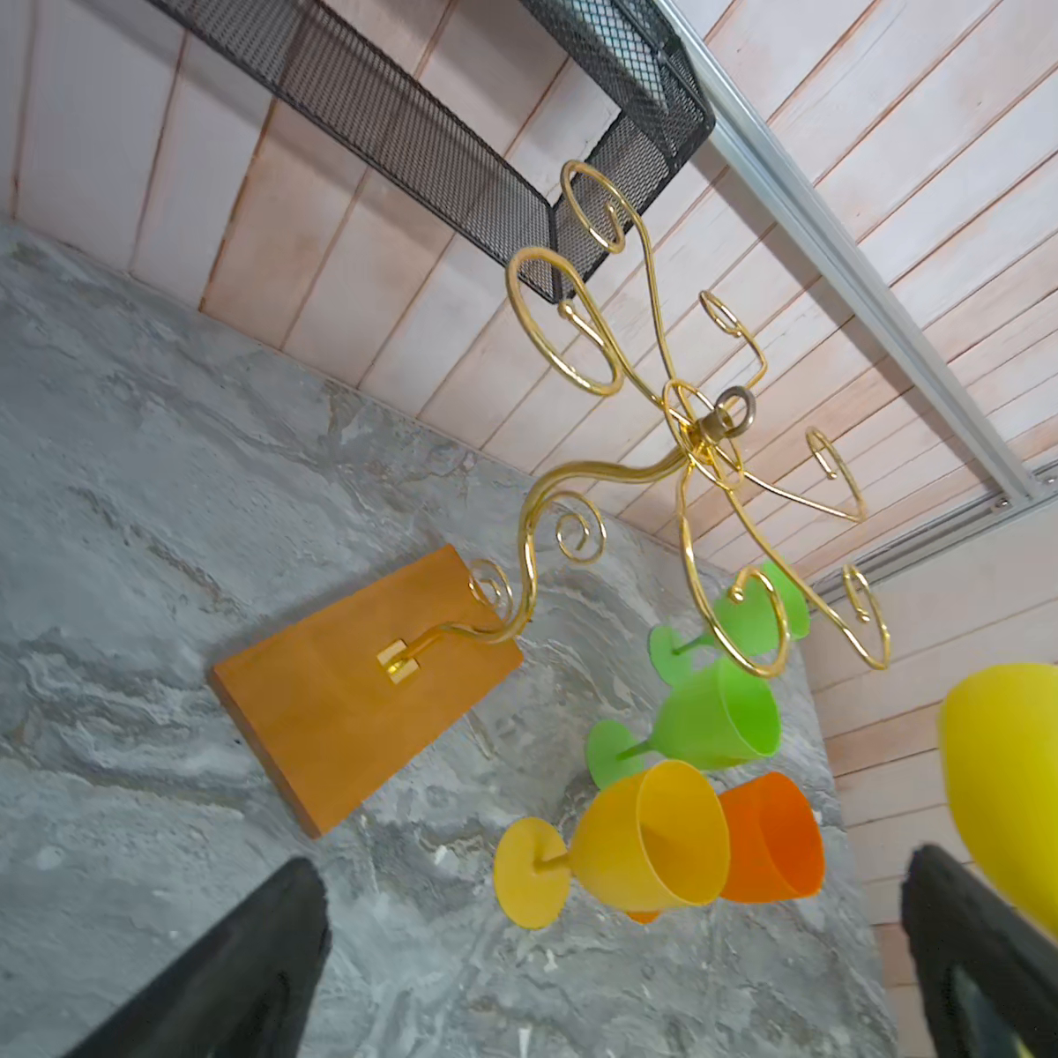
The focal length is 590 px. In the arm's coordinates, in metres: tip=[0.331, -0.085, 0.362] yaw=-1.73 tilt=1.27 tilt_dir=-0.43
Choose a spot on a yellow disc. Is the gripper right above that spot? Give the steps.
Yellow disc: at (532, 890)
Where the gripper would land: (163, 1015)
Offset right in the image ~ 0.214 m
Offset up in the image ~ 0.079 m
Image right, in the arm's axes = (cos(yaw), sin(yaw)) = (cos(-1.73), sin(-1.73)) = (-0.159, -0.987)
Image up, in the arm's axes = (-sin(yaw), cos(yaw)) = (0.987, -0.159)
Move = offset right * image right + offset up * image up = 0.214 * (-0.159, -0.987) + 0.079 * (0.987, -0.159) = (0.044, -0.224) m
New position = tip + move = (0.331, -0.085) + (0.044, -0.224) = (0.375, -0.309) m
Distance to move = sqrt(0.044**2 + (-0.224)**2) = 0.228 m
Lined up (within 0.02 m)? 0.228 >= 0.02, so no
